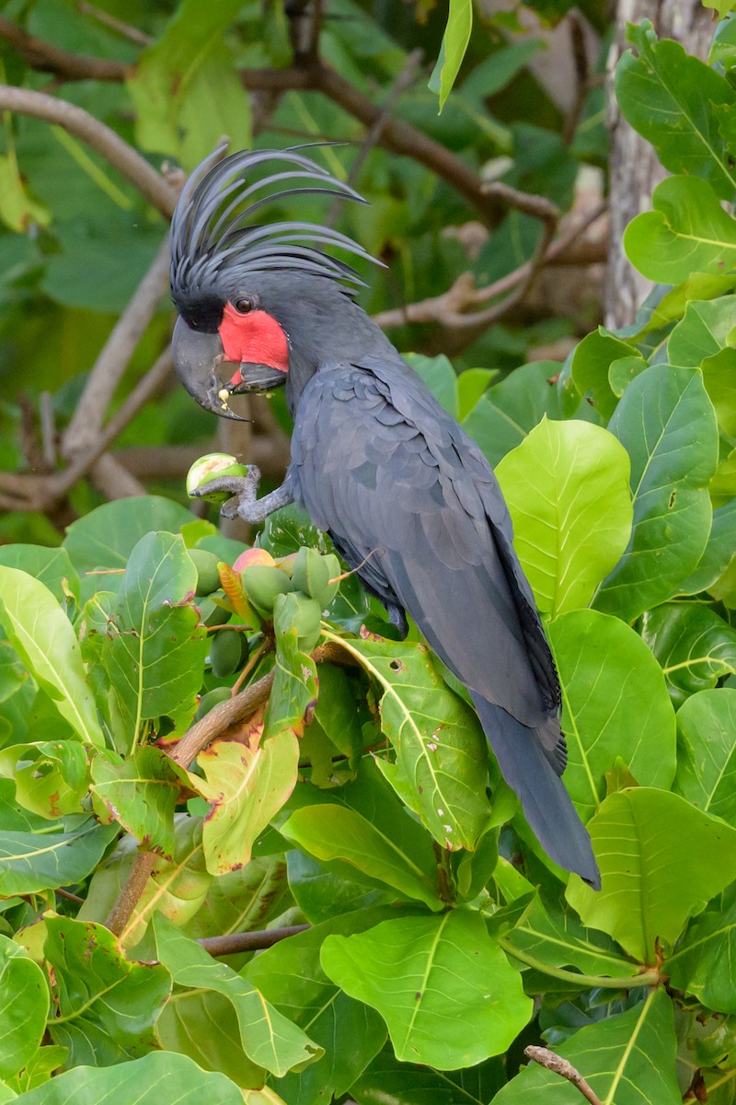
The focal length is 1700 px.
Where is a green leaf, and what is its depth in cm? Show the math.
Location: (663, 486)
Edge pixels: (648, 608), (679, 369)
Size in the image = √((679 - 648)² + (608 - 369)²) = 241 px
True size ≈ 16.5 cm
Distance = focal length × true size / size in the image = 1700 × 16.5 / 241 = 116.4 cm
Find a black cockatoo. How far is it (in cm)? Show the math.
Location: (370, 459)
Edge pixels: (199, 171), (596, 884)
Size in the image = √((596 - 199)² + (884 - 171)²) = 816 px
True size ≈ 63.1 cm
Distance = focal length × true size / size in the image = 1700 × 63.1 / 816 = 131.5 cm
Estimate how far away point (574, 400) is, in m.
1.378
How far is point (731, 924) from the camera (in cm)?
105.5
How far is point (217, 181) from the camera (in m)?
1.433
